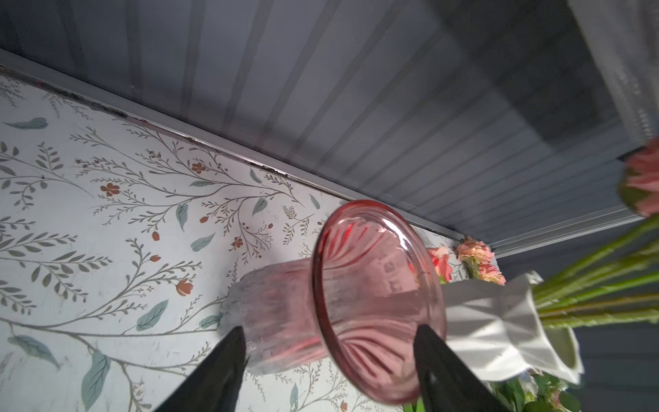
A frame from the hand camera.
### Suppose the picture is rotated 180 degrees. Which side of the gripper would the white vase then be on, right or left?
Left

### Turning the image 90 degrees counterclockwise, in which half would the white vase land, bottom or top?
Top

